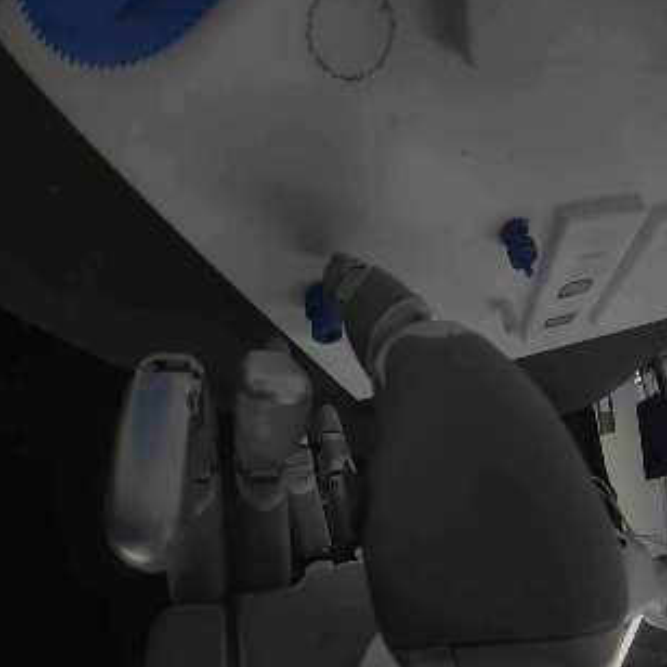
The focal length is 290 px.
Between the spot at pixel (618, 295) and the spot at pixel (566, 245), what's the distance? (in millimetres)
89 millimetres.
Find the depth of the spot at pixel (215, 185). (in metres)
0.100 metres.
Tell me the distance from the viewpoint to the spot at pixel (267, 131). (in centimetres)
8.7 centimetres.
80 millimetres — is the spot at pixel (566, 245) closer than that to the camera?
No.
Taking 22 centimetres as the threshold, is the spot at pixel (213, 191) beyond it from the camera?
No.
